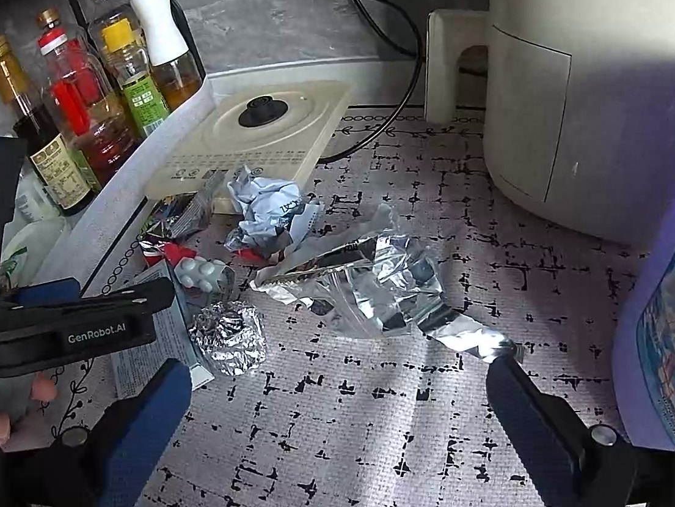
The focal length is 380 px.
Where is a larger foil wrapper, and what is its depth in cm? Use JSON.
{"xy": [226, 333], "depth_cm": 19.7}
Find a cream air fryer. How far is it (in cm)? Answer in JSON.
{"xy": [583, 142], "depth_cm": 18.5}
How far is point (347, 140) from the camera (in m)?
0.37
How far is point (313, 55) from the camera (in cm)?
41.7
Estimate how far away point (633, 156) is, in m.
0.17
